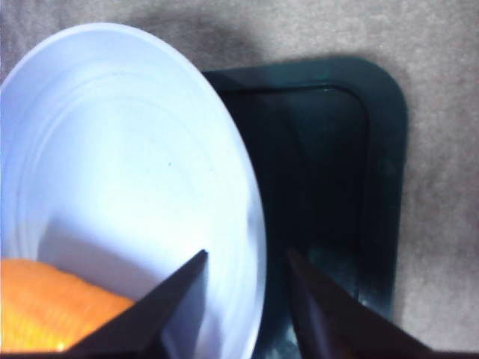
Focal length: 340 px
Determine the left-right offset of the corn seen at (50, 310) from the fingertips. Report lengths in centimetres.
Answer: 9.2 cm to the left
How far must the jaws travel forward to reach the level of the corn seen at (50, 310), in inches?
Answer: roughly 0.9 in
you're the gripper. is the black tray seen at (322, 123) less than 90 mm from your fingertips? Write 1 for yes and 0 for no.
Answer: 1
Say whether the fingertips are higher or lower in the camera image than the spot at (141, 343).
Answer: higher
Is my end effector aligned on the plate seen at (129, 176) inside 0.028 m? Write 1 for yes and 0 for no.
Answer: 0
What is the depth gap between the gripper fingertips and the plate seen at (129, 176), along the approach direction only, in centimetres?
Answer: roughly 6.3 cm
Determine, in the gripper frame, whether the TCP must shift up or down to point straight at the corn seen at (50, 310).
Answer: down
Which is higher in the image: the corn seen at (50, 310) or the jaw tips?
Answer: the jaw tips
